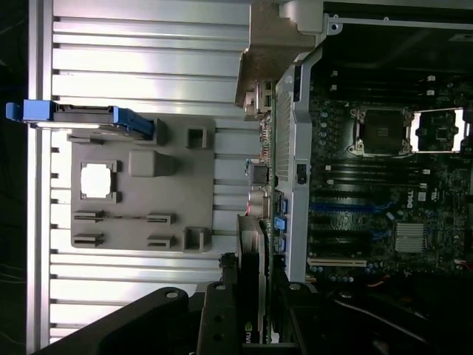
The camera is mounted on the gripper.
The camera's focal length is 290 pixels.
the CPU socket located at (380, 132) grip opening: 0.08 m
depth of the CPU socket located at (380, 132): 0.43 m
